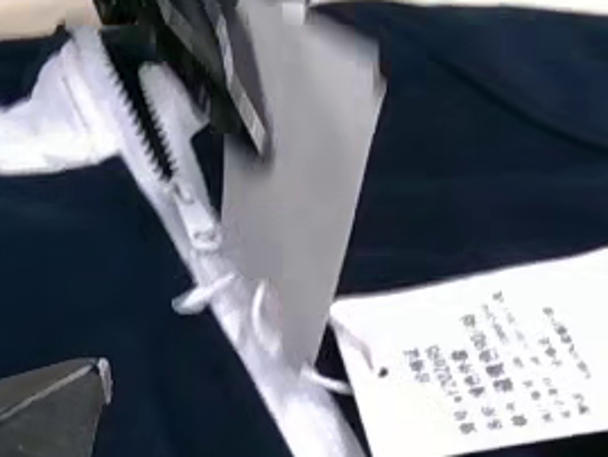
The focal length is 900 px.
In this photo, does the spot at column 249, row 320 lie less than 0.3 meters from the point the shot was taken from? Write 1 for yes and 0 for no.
1

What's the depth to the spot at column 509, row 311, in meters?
About 0.214 meters from the camera.

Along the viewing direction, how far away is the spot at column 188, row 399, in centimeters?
It's roughly 19.5 centimeters from the lens.

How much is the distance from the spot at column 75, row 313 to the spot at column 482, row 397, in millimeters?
Looks like 98 millimeters.

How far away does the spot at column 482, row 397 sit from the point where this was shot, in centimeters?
The depth is 19.3 centimeters.

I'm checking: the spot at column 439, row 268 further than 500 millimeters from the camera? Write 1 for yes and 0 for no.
0

